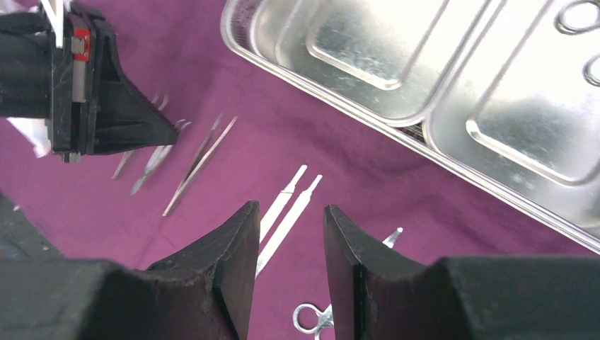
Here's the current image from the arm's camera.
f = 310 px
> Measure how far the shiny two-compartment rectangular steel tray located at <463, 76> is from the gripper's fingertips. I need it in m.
0.193
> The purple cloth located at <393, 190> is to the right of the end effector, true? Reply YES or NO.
YES
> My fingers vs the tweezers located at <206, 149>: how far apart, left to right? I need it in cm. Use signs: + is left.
+8.8
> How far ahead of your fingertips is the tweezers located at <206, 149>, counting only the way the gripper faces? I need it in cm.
13.9
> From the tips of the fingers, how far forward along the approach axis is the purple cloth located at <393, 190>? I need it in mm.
76
